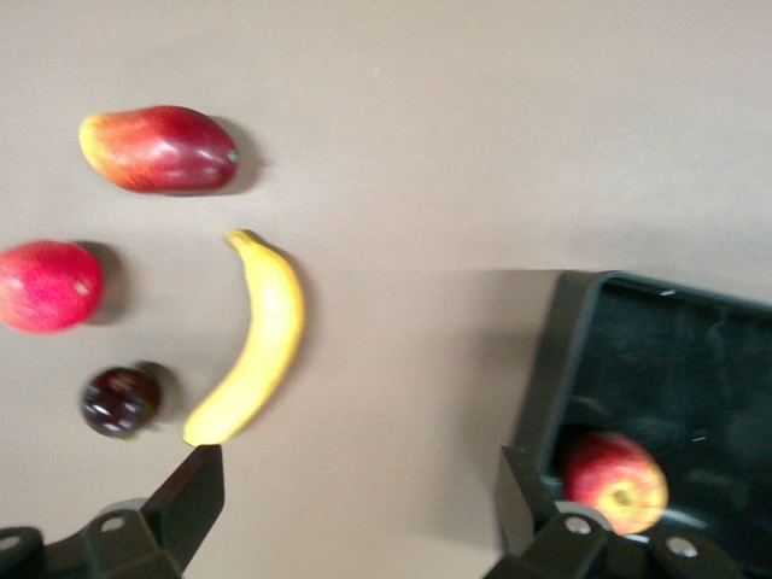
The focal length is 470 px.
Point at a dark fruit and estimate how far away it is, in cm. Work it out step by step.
Pixel: (118, 402)
Edges: (96, 376), (145, 425)
Apparent size = √((145 − 96)² + (425 − 376)²) = 69 px
Physical size ≈ 5.6 cm
Distance from the camera = focal length × physical size / apparent size = 470 × 5.6 / 69 = 38.1 cm
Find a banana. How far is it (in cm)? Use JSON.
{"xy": [256, 344], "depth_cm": 37.1}
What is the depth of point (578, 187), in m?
0.370
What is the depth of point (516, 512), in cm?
12.7
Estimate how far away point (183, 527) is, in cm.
12.2
